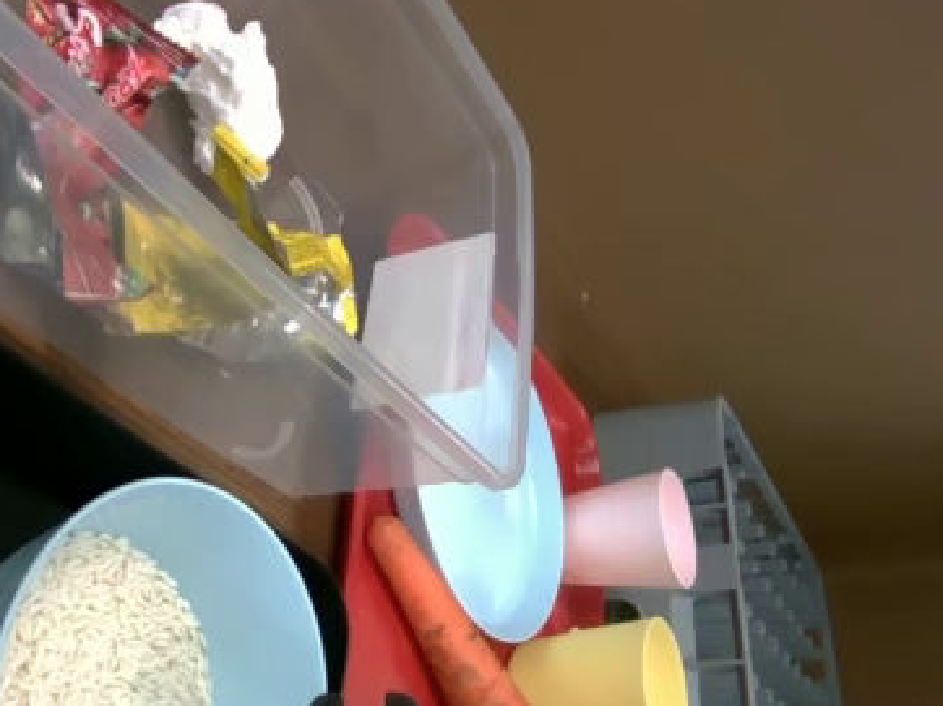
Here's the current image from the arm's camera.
* **the pink cup grasp width:** 79 millimeters
* **the pink cup near (634,550) ↔ the pale blue plate near (488,532) distance:** 96 millimeters
